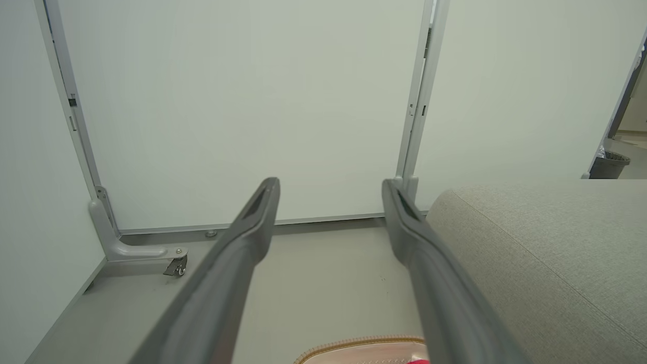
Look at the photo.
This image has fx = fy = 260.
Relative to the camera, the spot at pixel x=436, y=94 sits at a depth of 0.84 meters.
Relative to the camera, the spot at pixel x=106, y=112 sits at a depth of 0.65 meters.
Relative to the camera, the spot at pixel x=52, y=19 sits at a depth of 0.52 meters.
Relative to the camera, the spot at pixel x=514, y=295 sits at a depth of 0.43 meters.
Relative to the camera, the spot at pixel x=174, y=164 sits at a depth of 0.75 meters.
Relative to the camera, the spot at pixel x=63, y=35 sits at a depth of 0.56 meters.
